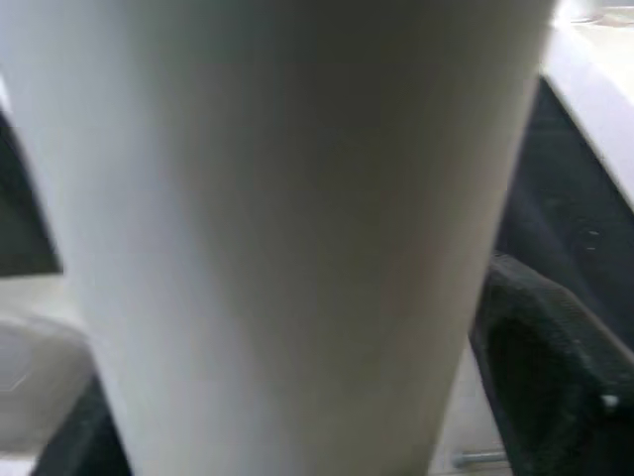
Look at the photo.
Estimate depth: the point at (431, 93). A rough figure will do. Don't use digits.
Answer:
Five centimetres.
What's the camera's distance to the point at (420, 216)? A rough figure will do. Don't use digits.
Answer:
Six centimetres.
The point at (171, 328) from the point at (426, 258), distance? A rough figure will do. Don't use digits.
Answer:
Four centimetres.
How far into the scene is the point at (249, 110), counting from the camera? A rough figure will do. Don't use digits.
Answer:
Five centimetres.
